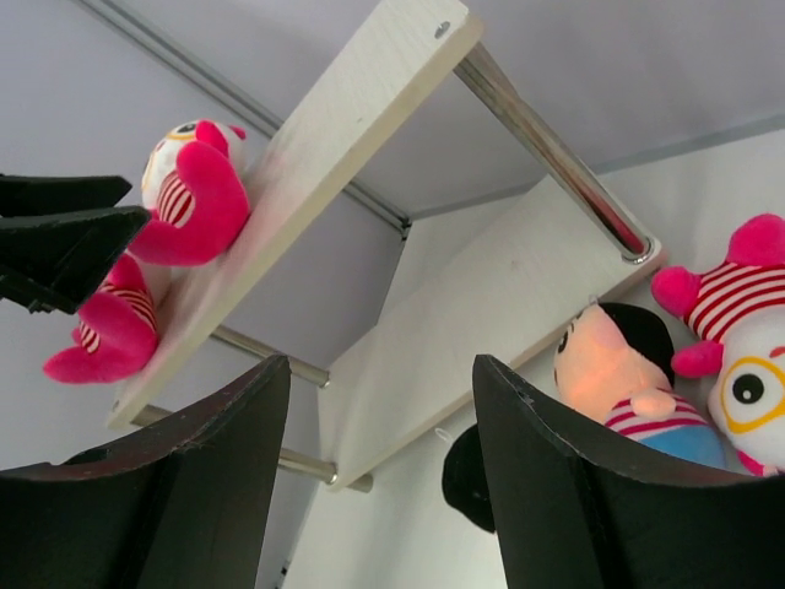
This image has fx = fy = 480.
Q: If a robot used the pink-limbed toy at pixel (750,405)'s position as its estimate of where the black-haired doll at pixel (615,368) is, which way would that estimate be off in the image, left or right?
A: right
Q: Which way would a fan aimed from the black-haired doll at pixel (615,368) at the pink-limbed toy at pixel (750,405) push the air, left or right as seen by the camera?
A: right
